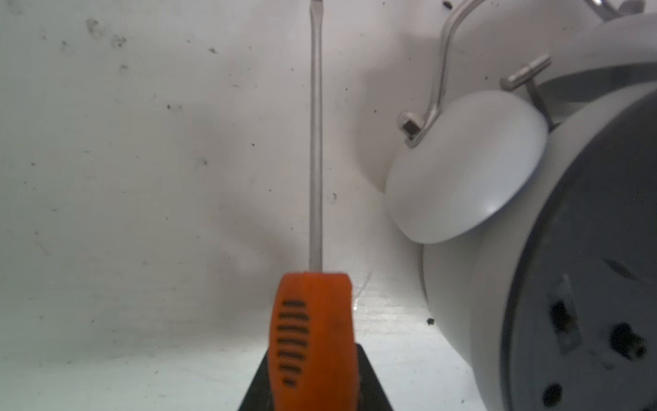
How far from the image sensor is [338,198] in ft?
0.38

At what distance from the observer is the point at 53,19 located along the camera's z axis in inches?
3.44

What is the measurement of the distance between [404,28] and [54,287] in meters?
0.15

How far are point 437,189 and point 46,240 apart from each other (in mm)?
124

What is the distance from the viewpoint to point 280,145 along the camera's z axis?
108mm

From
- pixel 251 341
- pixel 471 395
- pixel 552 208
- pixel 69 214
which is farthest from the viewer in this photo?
pixel 471 395

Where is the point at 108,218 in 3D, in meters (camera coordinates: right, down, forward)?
(-0.074, 0.004, 0.101)

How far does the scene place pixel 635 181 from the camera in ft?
0.25

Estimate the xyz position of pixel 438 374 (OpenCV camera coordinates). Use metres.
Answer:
(0.048, 0.068, 0.140)

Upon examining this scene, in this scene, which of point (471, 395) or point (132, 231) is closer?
point (132, 231)

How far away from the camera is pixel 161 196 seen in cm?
10.3

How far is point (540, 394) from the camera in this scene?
8.6 cm

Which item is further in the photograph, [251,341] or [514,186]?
[251,341]

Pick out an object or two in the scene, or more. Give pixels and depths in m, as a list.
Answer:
- orange-handled screwdriver [313, 341]: 0.081 m

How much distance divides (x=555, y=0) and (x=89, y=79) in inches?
6.87

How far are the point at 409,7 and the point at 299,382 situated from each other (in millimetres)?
119

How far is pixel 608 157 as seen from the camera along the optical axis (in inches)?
2.92

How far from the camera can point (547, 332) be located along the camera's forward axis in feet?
0.27
